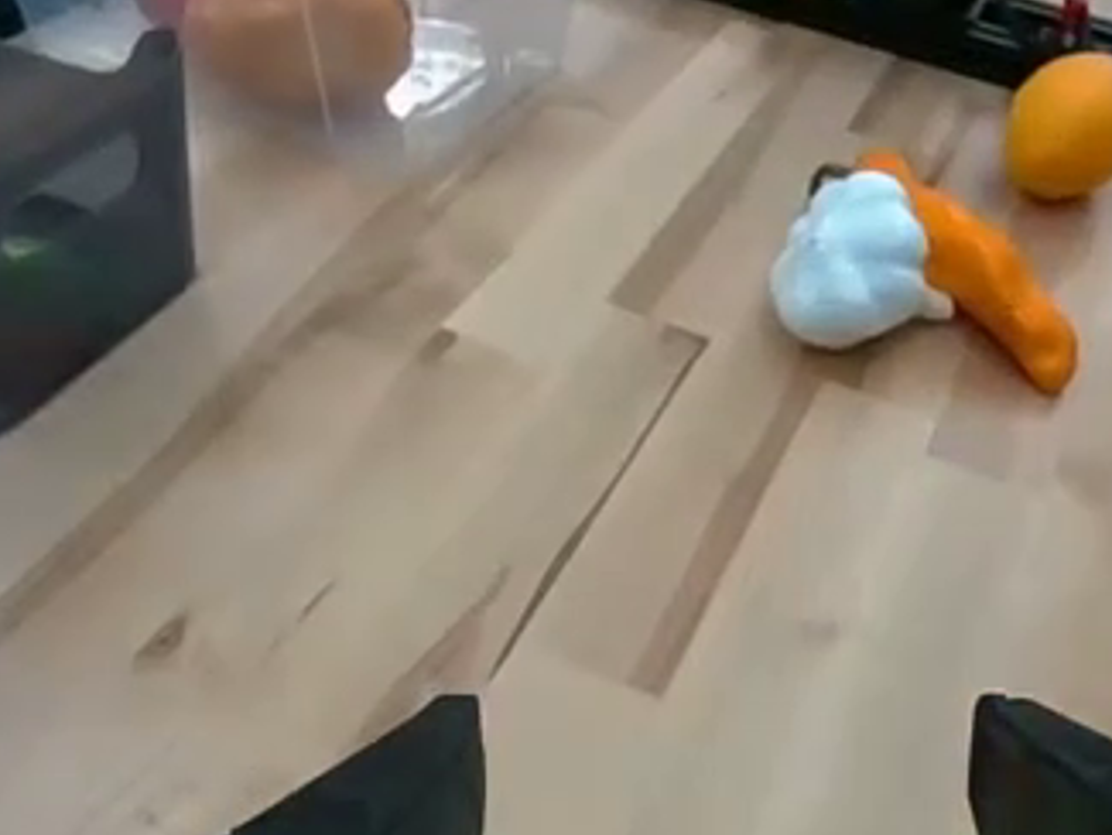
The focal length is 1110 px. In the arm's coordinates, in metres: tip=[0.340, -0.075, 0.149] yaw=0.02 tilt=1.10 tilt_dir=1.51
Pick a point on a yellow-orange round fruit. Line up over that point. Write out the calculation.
Yellow-orange round fruit: pixel (1076, 128)
Where the gripper would land: below the picture
Offset right in the picture: about 0.197 m
Offset up in the picture: about 0.388 m
Picture right, in the arm's axes = (cos(yaw), sin(yaw)) = (cos(0.02), sin(0.02)) = (1.000, 0.020)
Picture up, in the arm's axes = (-sin(yaw), cos(yaw)) = (-0.020, 1.000)
Move = offset right * picture right + offset up * picture up = 0.197 * (1.000, 0.020) + 0.388 * (-0.020, 1.000) = (0.189, 0.392) m
Goal = tip + move = (0.340, -0.075) + (0.189, 0.392) = (0.529, 0.317) m
Distance to move = sqrt(0.189^2 + 0.392^2) = 0.435 m
Already lined up (within 0.02 m)? 0.435 >= 0.02, so no
